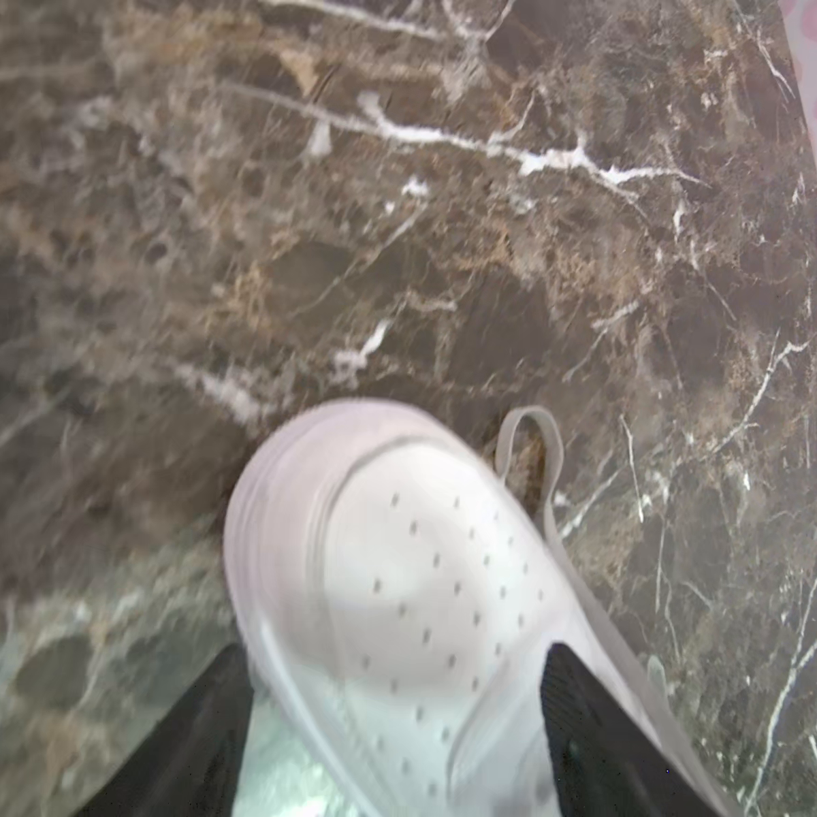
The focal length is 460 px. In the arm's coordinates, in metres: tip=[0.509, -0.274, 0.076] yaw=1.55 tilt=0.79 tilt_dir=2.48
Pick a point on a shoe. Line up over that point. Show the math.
Shoe: pixel (404, 591)
Going straight down, the gripper lands at: (378, 666)
Gap right in the picture ≈ 0.006 m
Gap up in the picture ≈ 0.014 m
Picture right, in the arm's axes = (cos(yaw), sin(yaw)) = (cos(1.55), sin(1.55)) = (0.021, 1.000)
Picture up, in the arm's axes = (-sin(yaw), cos(yaw)) = (-1.000, 0.021)
Move = gap right * picture right + gap up * picture up = 0.006 * (0.021, 1.000) + 0.014 * (-1.000, 0.021) = (-0.014, 0.006) m
New position = tip + move = (0.509, -0.274) + (-0.014, 0.006) = (0.495, -0.268) m
Distance to move = sqrt((-0.014)^2 + 0.006^2) = 0.015 m
Lined up to begin with (within 0.02 m)? 0.015 < 0.02, so yes
